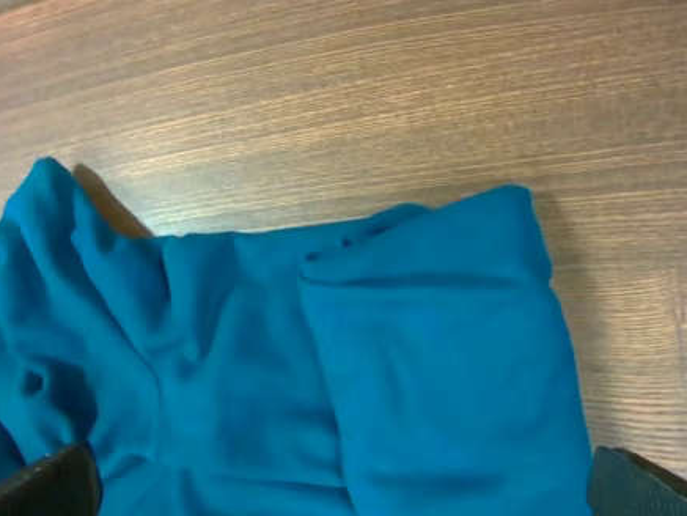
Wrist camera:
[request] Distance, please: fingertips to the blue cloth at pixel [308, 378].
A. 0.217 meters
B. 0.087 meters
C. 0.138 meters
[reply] A
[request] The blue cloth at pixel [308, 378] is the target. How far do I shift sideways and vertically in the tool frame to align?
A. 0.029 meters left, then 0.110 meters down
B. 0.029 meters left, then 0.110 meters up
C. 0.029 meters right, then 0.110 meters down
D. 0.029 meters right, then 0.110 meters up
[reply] A
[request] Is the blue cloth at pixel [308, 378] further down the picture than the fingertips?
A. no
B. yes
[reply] A
